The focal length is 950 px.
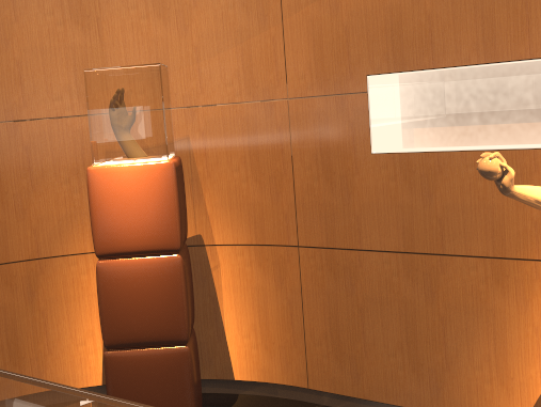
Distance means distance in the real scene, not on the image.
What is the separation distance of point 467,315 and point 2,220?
2.71 metres

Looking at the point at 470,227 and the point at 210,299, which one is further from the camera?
the point at 210,299

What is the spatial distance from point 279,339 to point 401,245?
3.48 feet

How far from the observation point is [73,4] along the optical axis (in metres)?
5.57

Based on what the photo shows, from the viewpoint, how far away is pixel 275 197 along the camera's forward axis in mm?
5441

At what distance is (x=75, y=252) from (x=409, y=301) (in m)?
2.06

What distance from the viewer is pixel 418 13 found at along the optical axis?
469 centimetres

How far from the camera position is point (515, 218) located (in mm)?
4489

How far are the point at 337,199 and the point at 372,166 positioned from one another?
0.99 ft

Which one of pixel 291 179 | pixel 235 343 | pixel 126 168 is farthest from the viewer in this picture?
pixel 235 343

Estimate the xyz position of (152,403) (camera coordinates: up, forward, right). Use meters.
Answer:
(-1.06, 4.98, -0.63)

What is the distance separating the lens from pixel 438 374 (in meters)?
4.88

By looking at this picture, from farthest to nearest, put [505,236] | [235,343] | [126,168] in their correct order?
[235,343]
[126,168]
[505,236]

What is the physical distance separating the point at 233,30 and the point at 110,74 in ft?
3.03

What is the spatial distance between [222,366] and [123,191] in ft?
4.78

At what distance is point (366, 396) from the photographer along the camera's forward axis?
5.20 metres

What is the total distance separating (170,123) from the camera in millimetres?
5125

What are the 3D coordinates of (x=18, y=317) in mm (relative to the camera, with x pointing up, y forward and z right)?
(-685, 5592, -1509)

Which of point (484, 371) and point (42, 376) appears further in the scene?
point (42, 376)

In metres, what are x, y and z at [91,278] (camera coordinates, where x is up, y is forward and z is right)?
(-0.46, 5.73, -1.10)

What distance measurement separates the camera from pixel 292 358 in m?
5.52

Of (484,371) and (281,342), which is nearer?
(484,371)

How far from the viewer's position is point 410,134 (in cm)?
481
